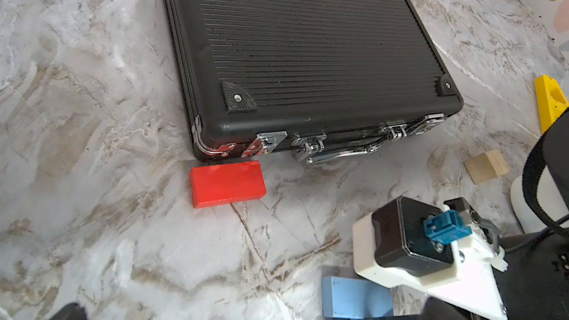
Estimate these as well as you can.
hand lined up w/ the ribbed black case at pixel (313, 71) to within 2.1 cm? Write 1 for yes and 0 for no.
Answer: 0
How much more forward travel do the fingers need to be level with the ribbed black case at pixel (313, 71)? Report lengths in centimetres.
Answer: About 22.2 cm.
